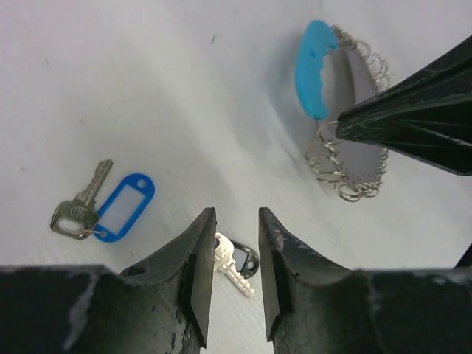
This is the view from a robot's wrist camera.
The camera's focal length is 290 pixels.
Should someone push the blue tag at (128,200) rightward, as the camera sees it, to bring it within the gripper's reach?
yes
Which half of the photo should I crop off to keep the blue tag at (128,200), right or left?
right
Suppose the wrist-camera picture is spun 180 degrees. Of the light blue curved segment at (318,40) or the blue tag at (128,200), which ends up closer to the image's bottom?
the light blue curved segment
